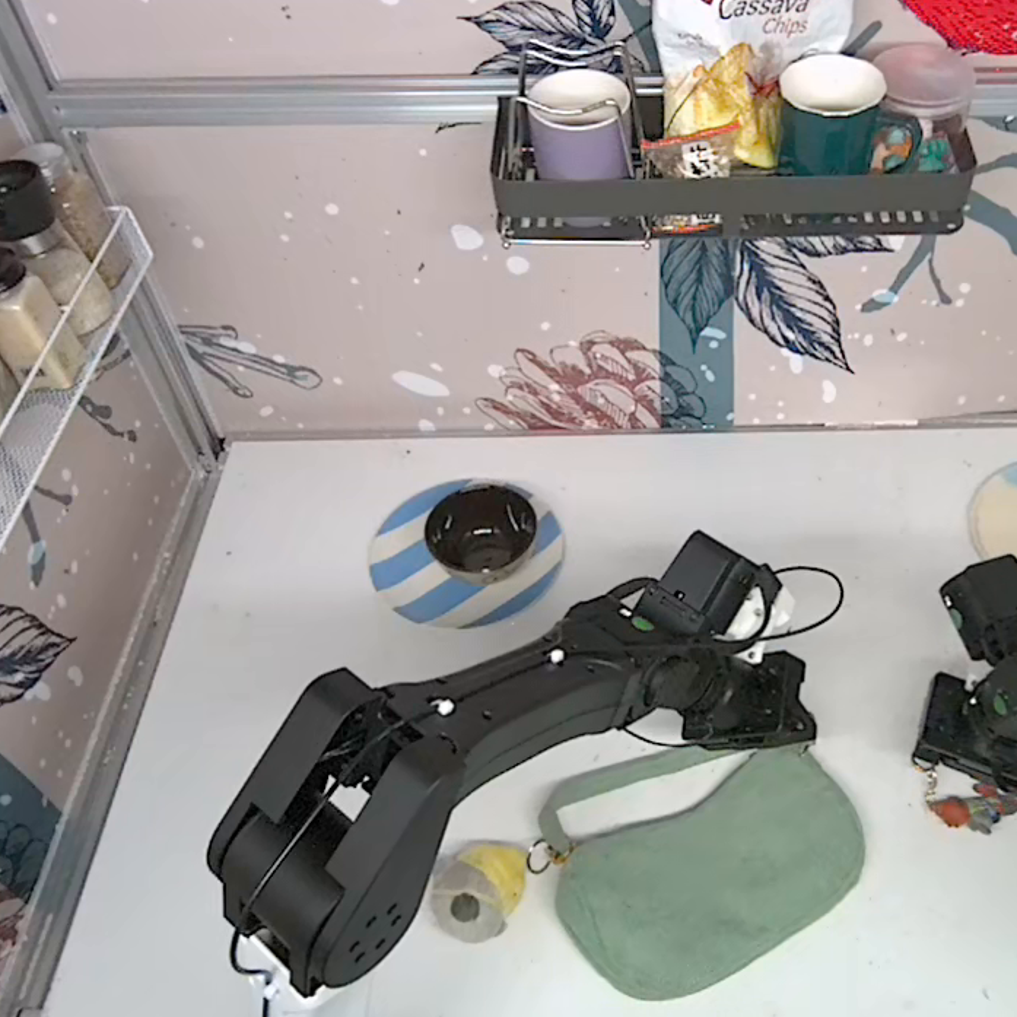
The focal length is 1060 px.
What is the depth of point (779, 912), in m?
0.870
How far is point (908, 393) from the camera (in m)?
1.255
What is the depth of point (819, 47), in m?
0.879
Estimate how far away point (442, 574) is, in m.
1.075
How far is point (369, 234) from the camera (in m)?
1.113
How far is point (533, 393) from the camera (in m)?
1.250
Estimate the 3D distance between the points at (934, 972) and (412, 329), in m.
0.827
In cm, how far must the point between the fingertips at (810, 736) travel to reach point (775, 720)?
11.3
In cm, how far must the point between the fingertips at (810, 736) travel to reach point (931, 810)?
13.7
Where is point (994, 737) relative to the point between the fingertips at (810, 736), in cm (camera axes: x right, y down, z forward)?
12.3, -1.9, -9.7
